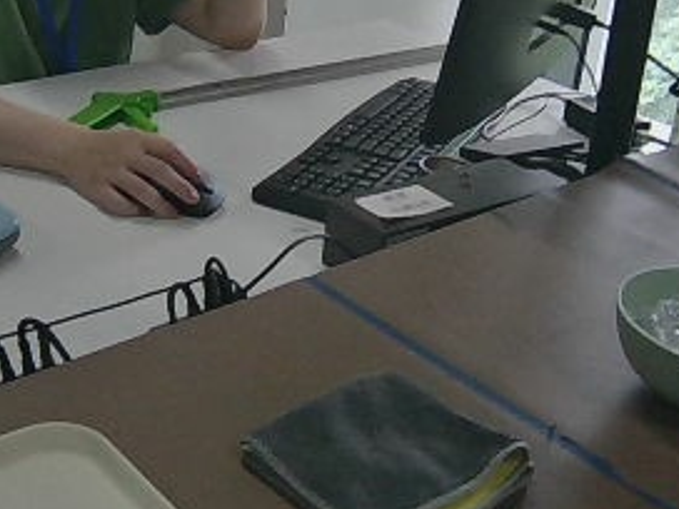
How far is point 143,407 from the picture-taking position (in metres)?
0.69

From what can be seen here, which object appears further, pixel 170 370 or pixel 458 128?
pixel 458 128

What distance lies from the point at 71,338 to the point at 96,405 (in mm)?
254

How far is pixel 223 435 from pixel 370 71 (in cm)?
100.8

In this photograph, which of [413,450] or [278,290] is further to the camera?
[278,290]

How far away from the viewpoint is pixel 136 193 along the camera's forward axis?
1.13 meters

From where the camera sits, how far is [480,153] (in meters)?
1.27

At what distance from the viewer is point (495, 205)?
1084 millimetres

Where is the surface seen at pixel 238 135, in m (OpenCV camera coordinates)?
(-0.118, -0.138, 1.345)

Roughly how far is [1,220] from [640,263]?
55.7cm

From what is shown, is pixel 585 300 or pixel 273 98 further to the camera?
pixel 273 98

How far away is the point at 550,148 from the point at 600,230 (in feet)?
1.12

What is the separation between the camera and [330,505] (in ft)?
2.01

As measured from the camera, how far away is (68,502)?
607mm

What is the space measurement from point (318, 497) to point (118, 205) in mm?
583

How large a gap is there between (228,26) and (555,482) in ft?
3.40

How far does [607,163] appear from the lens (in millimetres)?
1222

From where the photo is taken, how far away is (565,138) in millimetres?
1398

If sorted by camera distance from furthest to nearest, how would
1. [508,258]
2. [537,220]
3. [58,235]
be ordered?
1. [58,235]
2. [537,220]
3. [508,258]

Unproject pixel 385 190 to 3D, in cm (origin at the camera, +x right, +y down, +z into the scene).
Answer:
(4.4, -6.0, 109.6)

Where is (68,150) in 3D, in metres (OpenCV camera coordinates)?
(-0.273, -0.105, 1.163)

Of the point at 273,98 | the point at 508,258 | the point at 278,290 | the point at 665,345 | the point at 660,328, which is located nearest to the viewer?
the point at 665,345

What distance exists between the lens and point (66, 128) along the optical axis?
46.62 inches
